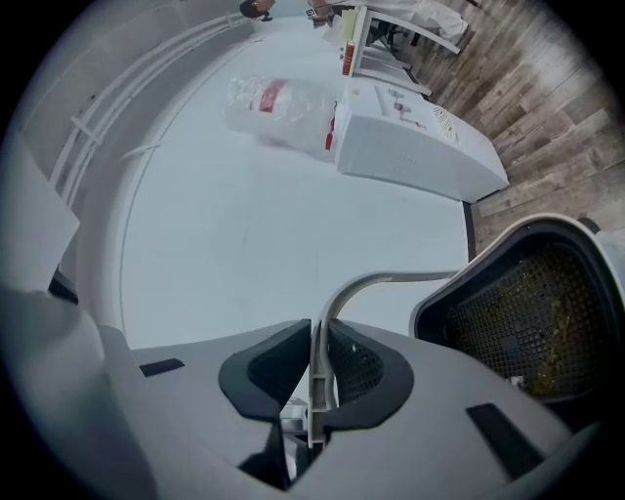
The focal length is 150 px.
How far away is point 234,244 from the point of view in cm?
53.5

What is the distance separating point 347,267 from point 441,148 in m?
0.538

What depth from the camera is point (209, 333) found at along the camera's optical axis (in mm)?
476

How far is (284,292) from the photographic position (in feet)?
1.706

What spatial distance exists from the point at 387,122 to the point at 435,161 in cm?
25.6

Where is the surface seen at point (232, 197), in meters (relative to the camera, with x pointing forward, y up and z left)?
(0.562, 0.217, 0.358)

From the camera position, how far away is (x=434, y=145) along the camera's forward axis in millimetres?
346

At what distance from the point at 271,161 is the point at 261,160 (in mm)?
52

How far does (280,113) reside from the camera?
391mm

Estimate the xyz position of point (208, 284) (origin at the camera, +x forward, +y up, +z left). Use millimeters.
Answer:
(506, -143, 434)

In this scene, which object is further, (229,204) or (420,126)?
(229,204)

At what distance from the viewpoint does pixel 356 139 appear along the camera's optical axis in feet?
1.318

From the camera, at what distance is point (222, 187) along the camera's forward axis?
22.32 inches

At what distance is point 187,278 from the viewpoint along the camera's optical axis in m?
0.502

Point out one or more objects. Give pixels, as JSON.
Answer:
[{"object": "handle", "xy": [319, 361]}, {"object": "bin", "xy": [532, 313]}]

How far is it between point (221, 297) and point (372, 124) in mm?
778

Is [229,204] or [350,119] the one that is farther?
[229,204]

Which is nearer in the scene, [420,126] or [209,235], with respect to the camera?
[420,126]
